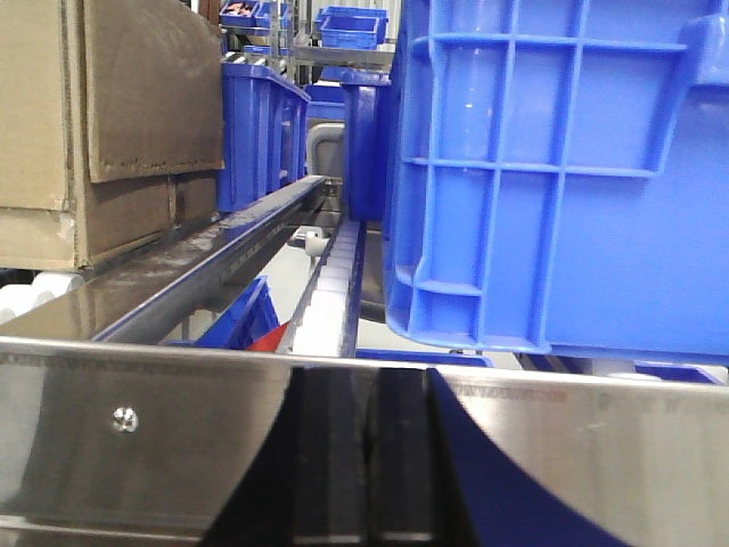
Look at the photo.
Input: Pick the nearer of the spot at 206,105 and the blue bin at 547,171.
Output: blue bin at 547,171
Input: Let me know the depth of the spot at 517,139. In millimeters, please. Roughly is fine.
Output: 242
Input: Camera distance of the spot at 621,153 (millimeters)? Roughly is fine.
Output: 244
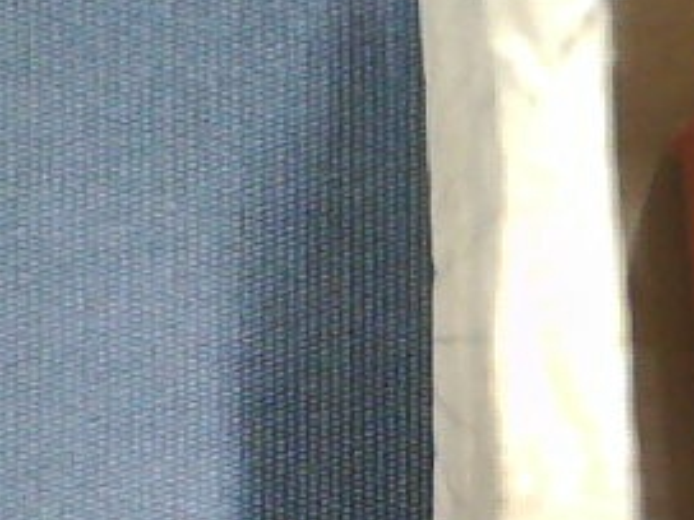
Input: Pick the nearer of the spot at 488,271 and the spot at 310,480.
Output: spot at 488,271
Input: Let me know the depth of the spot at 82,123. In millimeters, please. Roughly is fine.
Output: 262
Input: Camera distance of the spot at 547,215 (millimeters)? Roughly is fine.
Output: 75
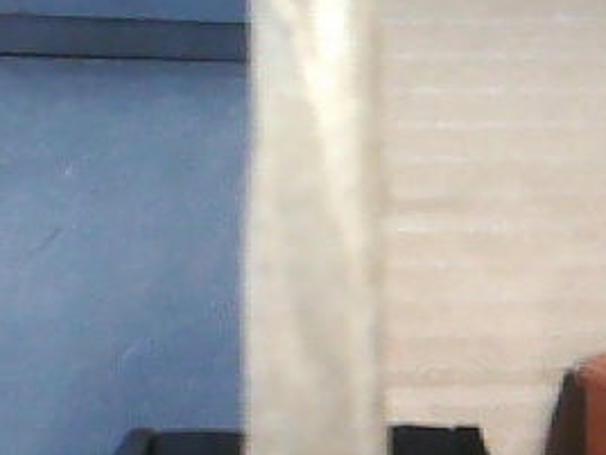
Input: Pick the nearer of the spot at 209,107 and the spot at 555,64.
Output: spot at 555,64
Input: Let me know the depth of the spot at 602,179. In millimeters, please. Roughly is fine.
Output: 263
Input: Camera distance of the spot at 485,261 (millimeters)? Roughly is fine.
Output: 259
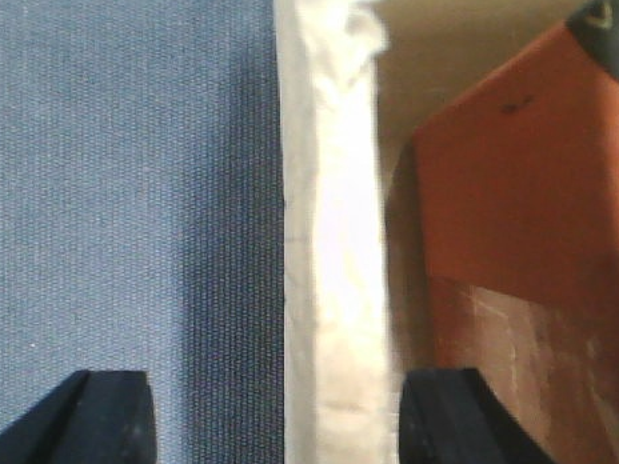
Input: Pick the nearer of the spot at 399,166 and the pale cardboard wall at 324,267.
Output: pale cardboard wall at 324,267
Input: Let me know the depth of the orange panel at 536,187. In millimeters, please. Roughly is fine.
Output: 143
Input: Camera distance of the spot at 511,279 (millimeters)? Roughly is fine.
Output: 160
